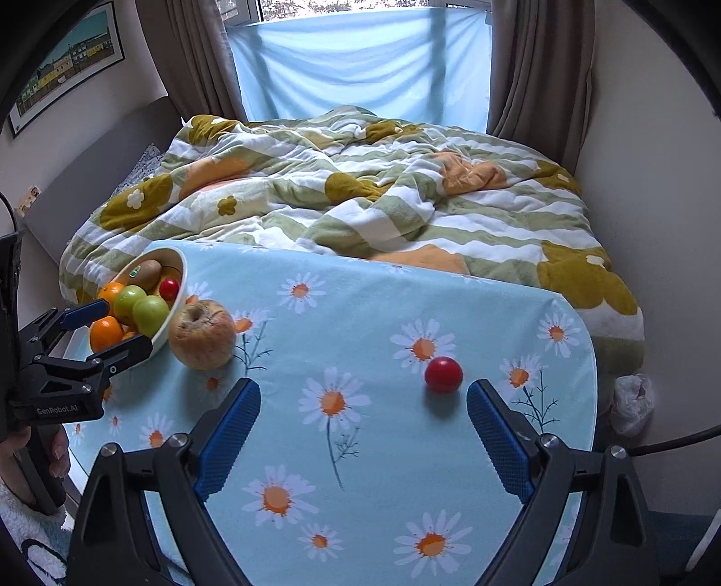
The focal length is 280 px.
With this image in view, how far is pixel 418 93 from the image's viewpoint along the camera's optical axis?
3.364ft

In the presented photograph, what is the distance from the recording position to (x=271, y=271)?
32.6 centimetres

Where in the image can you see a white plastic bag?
[631, 401]

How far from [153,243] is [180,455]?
51.2cm

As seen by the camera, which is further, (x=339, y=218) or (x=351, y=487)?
(x=339, y=218)

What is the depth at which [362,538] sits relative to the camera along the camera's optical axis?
0.165m

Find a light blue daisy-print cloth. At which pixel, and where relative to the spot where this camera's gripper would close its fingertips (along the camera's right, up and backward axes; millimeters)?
(361, 451), offset (-1, -82, -79)

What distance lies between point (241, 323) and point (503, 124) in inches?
51.00

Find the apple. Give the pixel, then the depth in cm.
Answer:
(203,334), 21.6 cm

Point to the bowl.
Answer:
[178,289]

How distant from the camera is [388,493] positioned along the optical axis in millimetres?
186

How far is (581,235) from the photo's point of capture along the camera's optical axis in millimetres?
496

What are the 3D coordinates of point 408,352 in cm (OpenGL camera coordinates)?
(4.4, -4.1, -25.4)

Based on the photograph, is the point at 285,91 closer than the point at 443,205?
No

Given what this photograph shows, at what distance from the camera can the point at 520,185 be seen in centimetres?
66.8

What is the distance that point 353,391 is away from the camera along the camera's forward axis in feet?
0.783

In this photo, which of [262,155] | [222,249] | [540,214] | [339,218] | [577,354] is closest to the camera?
[577,354]

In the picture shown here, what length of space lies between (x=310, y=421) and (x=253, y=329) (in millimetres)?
118

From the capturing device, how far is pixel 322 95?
3.686 ft

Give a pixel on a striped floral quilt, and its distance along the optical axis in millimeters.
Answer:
[361, 189], 643 millimeters

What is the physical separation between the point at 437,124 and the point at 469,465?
1.445 metres

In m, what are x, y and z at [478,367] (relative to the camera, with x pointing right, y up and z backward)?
(0.110, -0.055, -0.238)
